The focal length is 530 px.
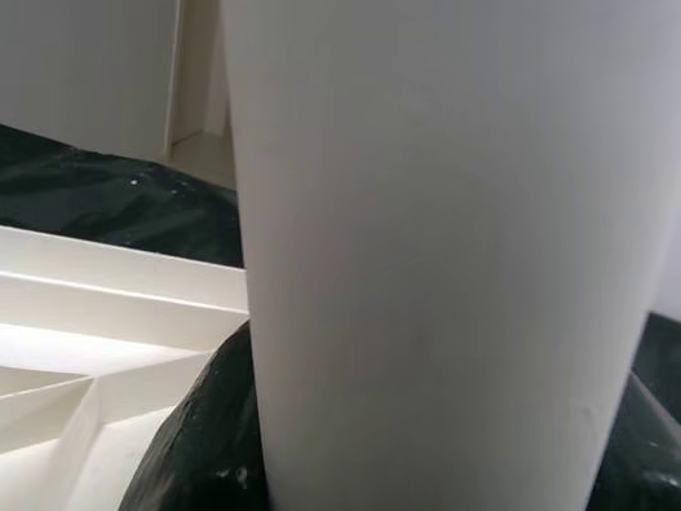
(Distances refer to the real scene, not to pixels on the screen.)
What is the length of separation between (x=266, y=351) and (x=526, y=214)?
3.2 centimetres

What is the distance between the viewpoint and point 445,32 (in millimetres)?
47

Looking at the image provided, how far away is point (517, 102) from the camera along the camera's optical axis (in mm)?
48

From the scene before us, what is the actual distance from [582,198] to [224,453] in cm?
4.6

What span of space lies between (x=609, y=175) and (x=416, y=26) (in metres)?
0.023

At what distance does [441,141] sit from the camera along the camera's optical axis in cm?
5.0

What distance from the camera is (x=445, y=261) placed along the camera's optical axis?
0.175 feet

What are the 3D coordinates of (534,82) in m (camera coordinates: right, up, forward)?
(0.018, 0.016, 0.047)

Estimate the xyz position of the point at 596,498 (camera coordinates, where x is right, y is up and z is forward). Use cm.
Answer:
(2.8, -2.7, 5.6)

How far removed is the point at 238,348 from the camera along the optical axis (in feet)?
0.228

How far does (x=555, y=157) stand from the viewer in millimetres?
49

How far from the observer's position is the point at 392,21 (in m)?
0.048

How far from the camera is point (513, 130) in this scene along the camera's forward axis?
1.91 inches

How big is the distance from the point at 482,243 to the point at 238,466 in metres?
0.035

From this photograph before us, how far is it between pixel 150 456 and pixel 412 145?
4.8 centimetres

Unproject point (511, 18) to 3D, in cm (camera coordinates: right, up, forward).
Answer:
(1.5, 2.1, 4.6)

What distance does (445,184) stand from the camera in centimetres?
5.1
